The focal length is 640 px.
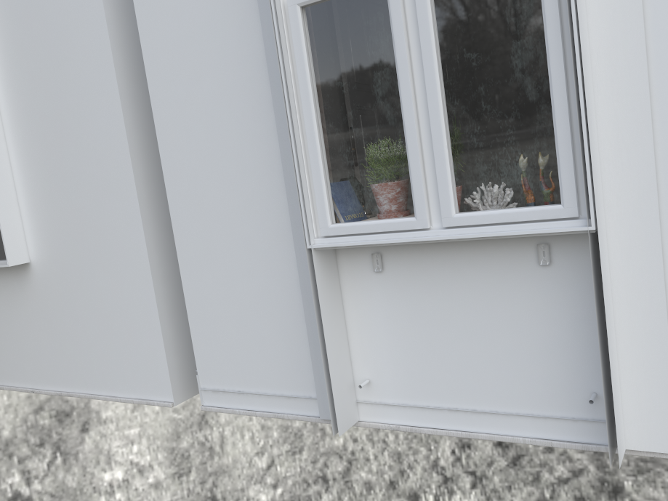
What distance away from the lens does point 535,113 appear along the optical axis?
207 centimetres

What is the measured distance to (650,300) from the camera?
208 cm

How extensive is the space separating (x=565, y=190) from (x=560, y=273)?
1.10ft

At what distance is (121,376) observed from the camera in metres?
3.58

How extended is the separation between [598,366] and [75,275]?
2758 mm

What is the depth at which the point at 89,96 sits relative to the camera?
3308mm

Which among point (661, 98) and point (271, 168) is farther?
point (271, 168)

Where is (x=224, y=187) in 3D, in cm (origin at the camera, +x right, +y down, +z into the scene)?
(-50, -29, 296)

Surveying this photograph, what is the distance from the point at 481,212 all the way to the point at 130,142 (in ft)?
6.19

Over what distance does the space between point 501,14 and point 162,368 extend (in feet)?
7.86

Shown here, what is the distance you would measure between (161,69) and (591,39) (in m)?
1.92

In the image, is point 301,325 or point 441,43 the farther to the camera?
point 301,325

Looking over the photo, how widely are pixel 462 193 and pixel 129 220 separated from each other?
184 centimetres

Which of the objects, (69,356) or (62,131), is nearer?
(62,131)

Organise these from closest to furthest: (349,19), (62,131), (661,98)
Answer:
(661,98), (349,19), (62,131)

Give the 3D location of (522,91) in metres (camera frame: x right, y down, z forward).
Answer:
(0.61, -0.52, 2.08)

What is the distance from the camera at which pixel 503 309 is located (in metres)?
2.37

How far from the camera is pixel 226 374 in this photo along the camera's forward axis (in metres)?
3.17

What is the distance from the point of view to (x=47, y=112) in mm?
3501

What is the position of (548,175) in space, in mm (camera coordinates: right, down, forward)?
(700, -244, 2087)

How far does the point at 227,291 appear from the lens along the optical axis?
121 inches

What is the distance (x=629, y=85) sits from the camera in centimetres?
199

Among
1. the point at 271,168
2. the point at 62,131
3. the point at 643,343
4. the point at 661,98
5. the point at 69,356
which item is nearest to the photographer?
the point at 661,98
